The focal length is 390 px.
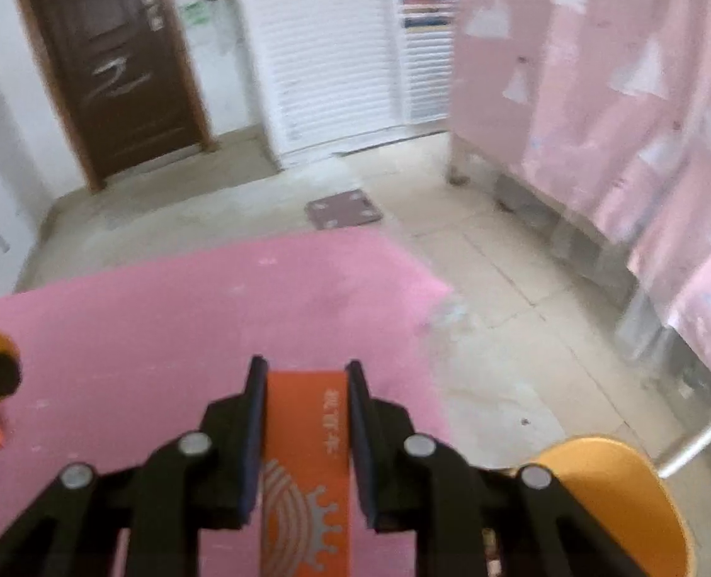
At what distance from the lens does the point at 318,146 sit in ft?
6.389

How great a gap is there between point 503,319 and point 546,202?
1.425 feet

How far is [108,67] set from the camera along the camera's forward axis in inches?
65.96

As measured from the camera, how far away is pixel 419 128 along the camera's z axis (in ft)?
6.875

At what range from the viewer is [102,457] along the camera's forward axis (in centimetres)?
16.9

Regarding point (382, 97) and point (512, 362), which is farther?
point (382, 97)

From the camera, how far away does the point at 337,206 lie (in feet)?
5.421

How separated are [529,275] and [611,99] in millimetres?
669

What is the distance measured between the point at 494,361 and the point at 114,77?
242.8 cm

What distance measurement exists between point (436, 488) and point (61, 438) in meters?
0.228

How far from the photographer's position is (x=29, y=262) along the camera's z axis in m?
1.532

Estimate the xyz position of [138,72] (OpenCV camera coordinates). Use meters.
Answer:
(-1.253, -1.305, 1.780)

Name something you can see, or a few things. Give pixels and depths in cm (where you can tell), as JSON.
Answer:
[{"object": "floor", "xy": [519, 287], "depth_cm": 124.3}, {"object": "flat orange box", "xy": [306, 514], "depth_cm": 8.5}, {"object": "yellow stool", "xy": [619, 508]}]

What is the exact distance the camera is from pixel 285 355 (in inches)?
8.57

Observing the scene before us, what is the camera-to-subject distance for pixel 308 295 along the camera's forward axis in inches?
9.83

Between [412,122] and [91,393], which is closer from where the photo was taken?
[91,393]

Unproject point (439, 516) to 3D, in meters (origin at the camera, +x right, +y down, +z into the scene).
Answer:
(0.016, 0.041, 0.060)

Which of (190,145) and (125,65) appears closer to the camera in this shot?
(125,65)
